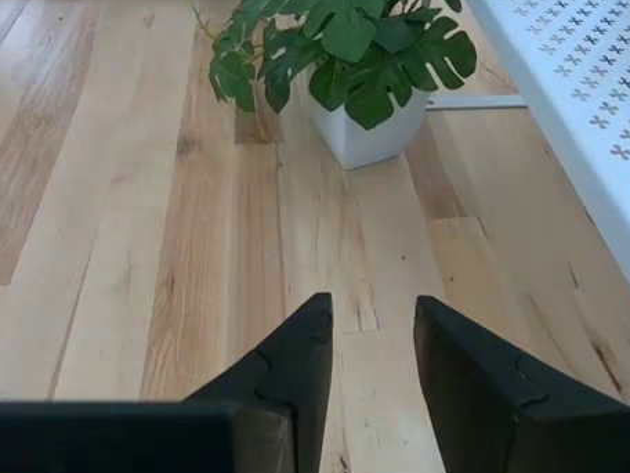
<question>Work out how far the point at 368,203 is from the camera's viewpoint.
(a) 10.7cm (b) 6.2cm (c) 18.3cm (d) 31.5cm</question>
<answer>(d) 31.5cm</answer>
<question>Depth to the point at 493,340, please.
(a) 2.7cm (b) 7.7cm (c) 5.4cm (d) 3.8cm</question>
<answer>(b) 7.7cm</answer>
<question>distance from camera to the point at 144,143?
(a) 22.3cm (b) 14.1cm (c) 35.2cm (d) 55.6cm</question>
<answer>(c) 35.2cm</answer>
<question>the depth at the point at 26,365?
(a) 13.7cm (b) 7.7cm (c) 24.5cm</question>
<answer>(c) 24.5cm</answer>
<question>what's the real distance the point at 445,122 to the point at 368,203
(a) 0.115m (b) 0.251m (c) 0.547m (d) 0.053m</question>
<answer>(a) 0.115m</answer>
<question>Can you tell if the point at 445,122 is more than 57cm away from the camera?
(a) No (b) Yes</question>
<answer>(a) No</answer>
